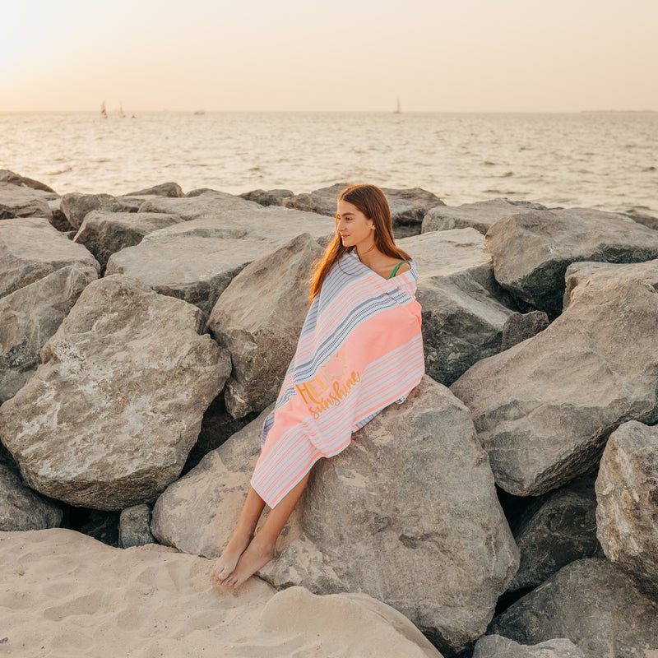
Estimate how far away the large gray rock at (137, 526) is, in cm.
309.0
